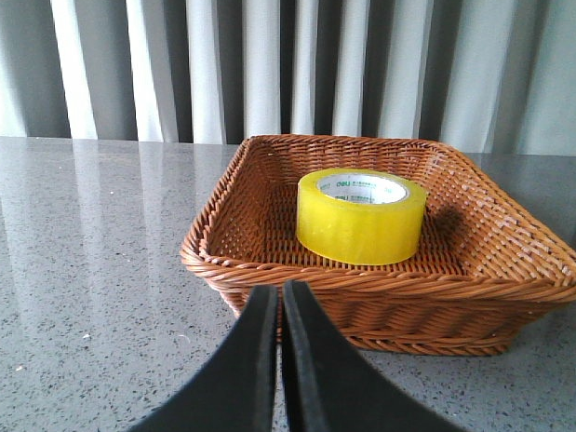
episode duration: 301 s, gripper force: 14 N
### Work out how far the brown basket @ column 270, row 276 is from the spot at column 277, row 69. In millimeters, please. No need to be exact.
547 millimetres

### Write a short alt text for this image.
A woven basket holding a round yellow item sits on a speckled grey surface.

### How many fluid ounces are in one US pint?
16 fluid ounces

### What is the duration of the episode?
The episode duration is 301 seconds.

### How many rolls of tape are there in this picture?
Just one

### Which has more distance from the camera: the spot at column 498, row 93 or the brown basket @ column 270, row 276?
the spot at column 498, row 93

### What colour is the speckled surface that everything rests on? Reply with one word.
Grey

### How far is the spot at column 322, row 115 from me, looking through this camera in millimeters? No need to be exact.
776 millimetres

